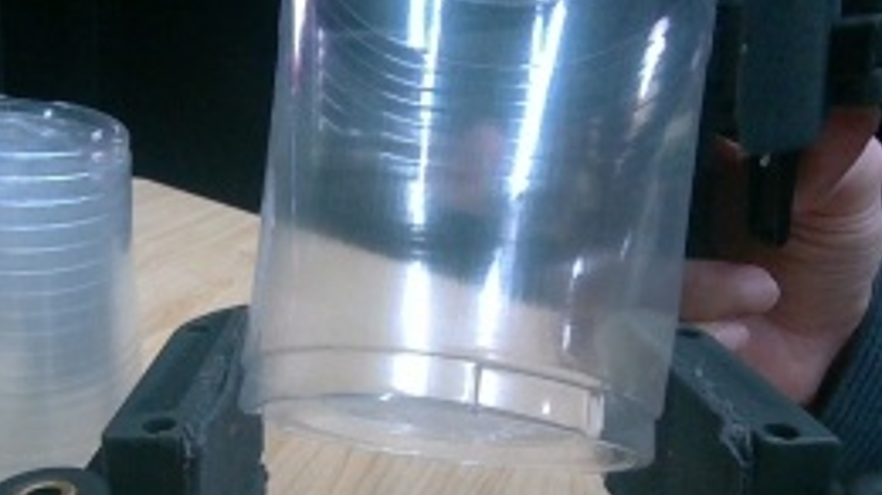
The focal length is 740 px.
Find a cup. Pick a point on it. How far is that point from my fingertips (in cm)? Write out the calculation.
Where the fingertips would meet: at (429, 391), depth ≈ 11.4 cm
Cup: at (493, 59), depth ≈ 7.4 cm
Ahead = object depth - fingertip depth = 7.4 - 11.4 = -4.0 cm
Right of the fingertips ≈ 0.3 cm
Down from the fingertips ≈ -3.6 cm
Distance = sqrt(ahead^2 + right^2 + down^2) = sqrt((-4.0)^2 + 0.3^2 + (-3.6)^2) = 5.4 cm
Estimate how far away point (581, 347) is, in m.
0.08
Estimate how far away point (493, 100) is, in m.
0.07
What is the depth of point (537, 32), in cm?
7.4
